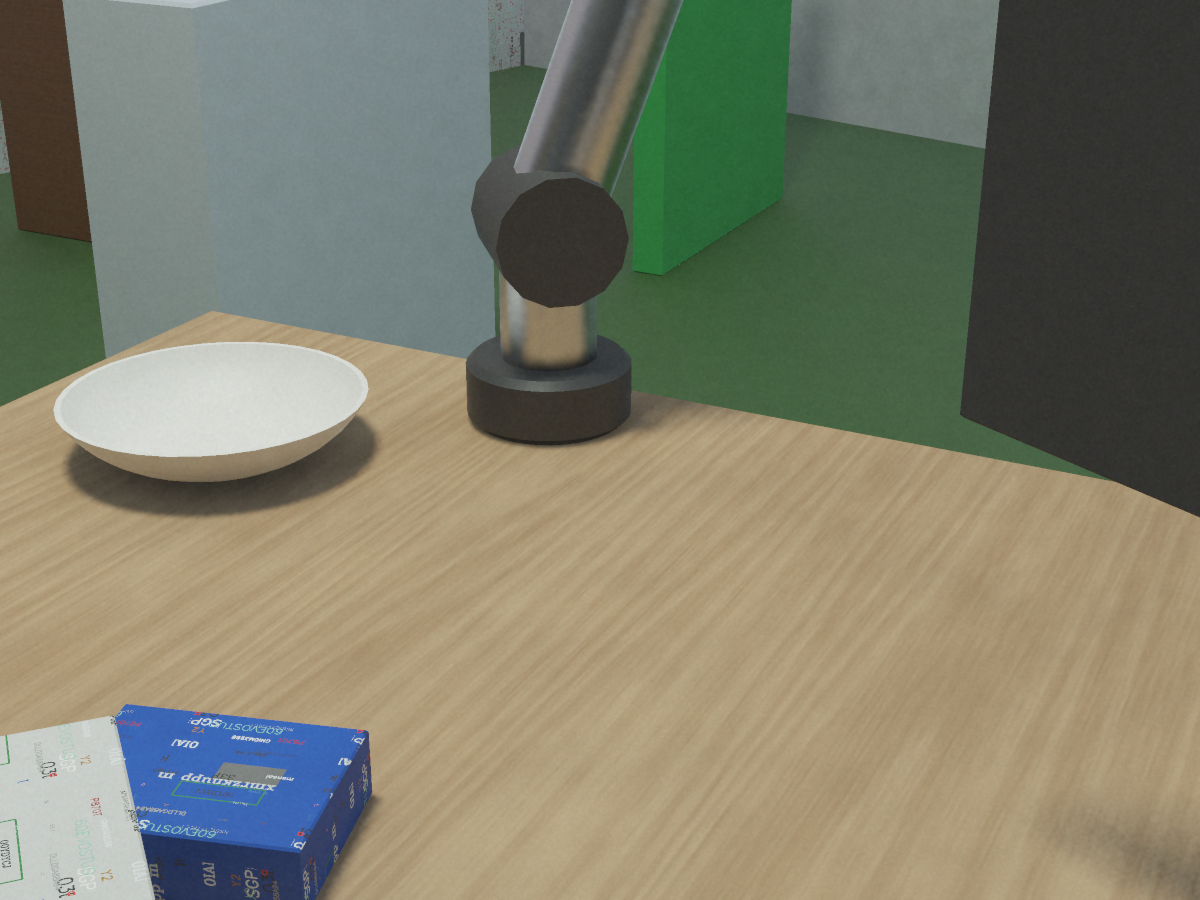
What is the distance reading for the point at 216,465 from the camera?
0.787m

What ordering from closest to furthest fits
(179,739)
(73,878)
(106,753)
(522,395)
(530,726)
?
(73,878) < (106,753) < (179,739) < (530,726) < (522,395)

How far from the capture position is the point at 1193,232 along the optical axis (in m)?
0.448

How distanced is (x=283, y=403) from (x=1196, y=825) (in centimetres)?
51.3

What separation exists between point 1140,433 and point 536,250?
0.407 meters

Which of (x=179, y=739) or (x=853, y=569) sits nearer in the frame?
(x=179, y=739)

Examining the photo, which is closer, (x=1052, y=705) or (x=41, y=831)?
(x=41, y=831)

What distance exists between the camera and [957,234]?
356.7 centimetres

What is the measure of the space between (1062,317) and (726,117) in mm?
3015

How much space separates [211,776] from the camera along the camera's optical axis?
0.555m

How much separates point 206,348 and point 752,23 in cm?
273.1

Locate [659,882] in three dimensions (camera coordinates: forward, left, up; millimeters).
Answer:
(548, -19, -139)

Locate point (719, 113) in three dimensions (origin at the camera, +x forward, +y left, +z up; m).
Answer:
(3.401, -0.239, 0.673)

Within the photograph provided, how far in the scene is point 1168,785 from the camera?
59.8 cm

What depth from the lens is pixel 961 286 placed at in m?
3.249

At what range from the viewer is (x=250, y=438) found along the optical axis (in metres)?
0.867

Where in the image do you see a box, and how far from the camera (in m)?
[241, 801], 0.543 m

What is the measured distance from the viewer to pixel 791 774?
603 millimetres
